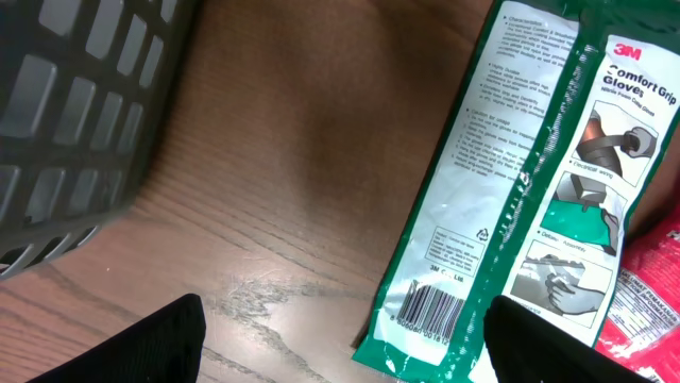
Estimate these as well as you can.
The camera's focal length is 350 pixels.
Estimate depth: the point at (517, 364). ~80 millimeters
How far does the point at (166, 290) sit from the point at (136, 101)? ~126 millimeters
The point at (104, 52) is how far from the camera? ~139 millimeters
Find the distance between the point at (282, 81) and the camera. ~231 millimeters
